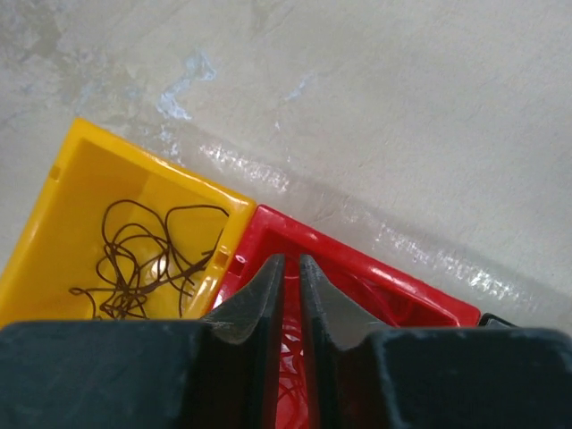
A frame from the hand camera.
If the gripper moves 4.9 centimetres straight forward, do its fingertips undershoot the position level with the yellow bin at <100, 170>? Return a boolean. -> True
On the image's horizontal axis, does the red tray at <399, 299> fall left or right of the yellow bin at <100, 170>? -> right
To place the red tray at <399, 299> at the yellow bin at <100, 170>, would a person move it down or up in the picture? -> up
